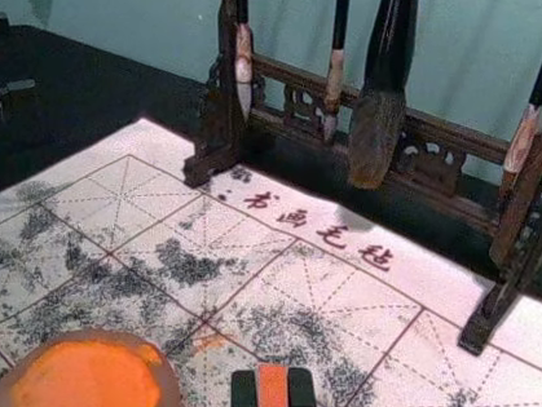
| depth at the block at pixel (272, 392) | 0.15m. |
| farther one between the point at (322, 355) and the point at (139, 169) | The point at (139, 169). |
| 3D dist the block at pixel (272, 392) to the point at (183, 70) | 0.52m. |
